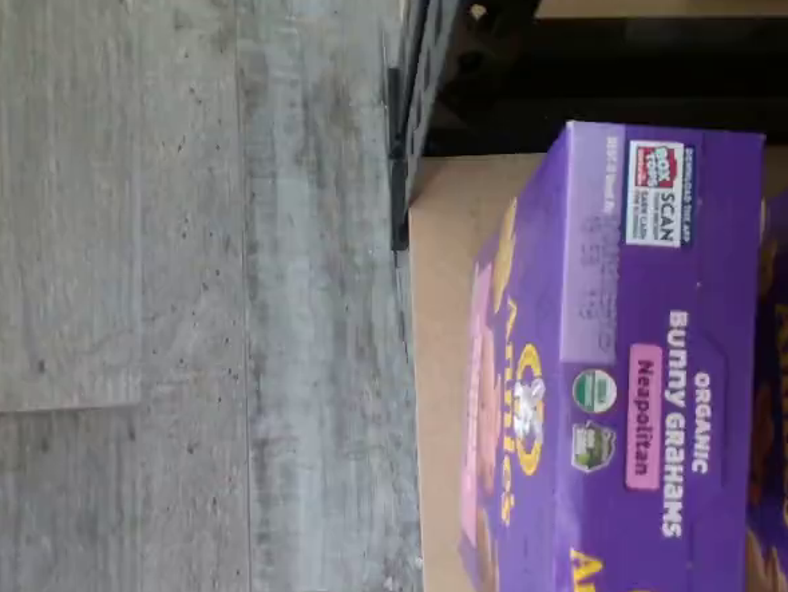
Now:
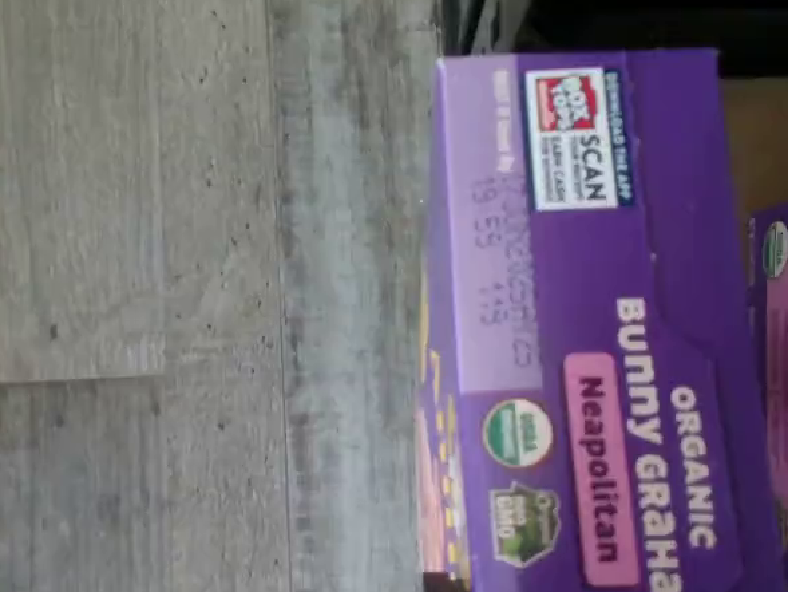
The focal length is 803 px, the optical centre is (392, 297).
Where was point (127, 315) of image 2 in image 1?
[108, 351]
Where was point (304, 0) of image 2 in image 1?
[270, 80]
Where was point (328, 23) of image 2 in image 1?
[291, 100]
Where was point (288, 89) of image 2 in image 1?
[255, 155]
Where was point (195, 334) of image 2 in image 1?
[169, 367]
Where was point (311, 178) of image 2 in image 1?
[274, 232]
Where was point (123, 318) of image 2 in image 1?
[105, 353]
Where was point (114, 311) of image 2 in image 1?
[97, 347]
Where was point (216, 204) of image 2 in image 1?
[190, 253]
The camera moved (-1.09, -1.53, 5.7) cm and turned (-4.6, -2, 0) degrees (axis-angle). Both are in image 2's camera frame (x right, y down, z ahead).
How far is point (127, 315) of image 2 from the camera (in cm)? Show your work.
Match in image 1: (108, 351)
Lens distortion: small
Corrected for the turn = (108, 351) rotated by (4.6, 2, 0) degrees = (140, 286)
Disparity in y = 286 - 315 = -29 px
Pixels from centre = 286 - 297 = -11 px
Depth = (focal length * move down - pixels from centre * move ahead) / disparity = (803 * (-1.53) - (-11) * 5.7) / (-29) = (-1228.59 - (-62.7)) / (-29) = -1165.89 / (-29) = 40.2 cm
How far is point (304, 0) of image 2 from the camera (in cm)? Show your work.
Match in image 1: (270, 80)
Lens distortion: small
Corrected for the turn = (270, 80) rotated by (4.6, 2, 0) degrees = (296, 10)
Disparity in y = 10 - 0 = 10 px
Pixels from centre = 10 - 297 = -287 px
Depth = (focal length * move down - pixels from centre * move ahead) / disparity = (803 * (-1.53) - (-287) * 5.7) / 10 = (-1228.59 - (-1635.9)) / 10 = 407.31 / 10 = 40.7 cm
